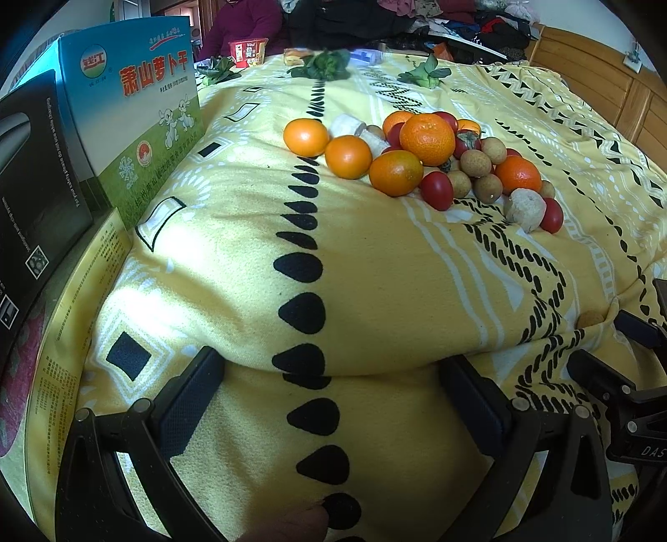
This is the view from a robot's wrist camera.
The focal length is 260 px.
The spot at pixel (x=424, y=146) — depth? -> 6.1 inches
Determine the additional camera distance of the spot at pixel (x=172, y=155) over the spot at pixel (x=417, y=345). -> 3.6 inches
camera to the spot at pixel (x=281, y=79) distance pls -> 15.5 inches
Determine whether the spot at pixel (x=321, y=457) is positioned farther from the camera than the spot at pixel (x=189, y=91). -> no
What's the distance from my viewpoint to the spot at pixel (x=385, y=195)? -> 6.5 inches
